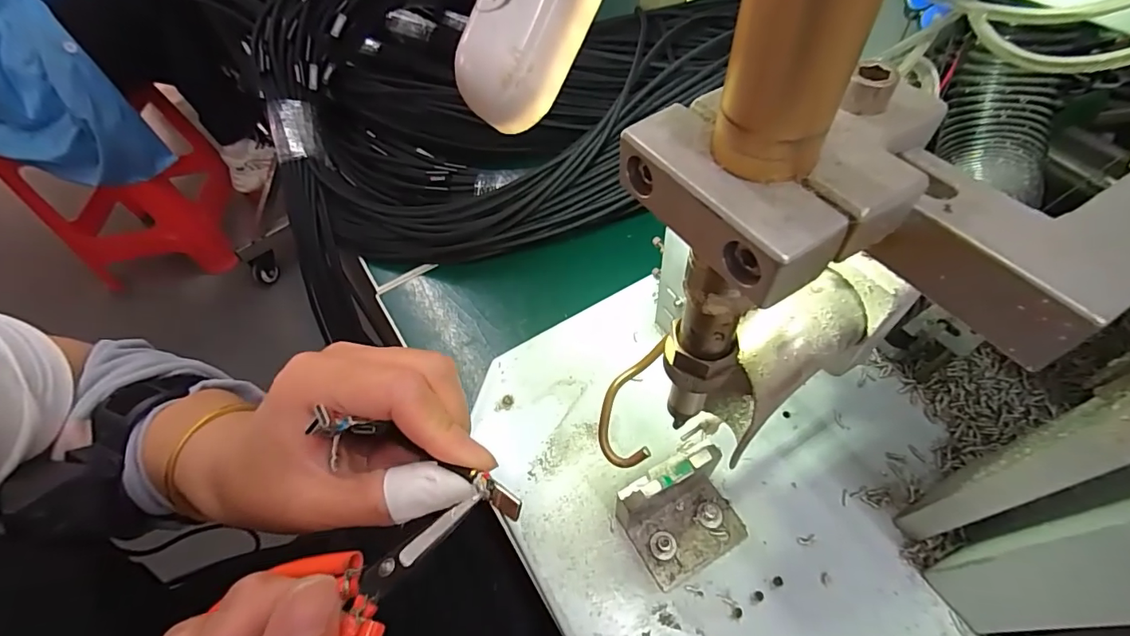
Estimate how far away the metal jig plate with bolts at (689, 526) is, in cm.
22.4
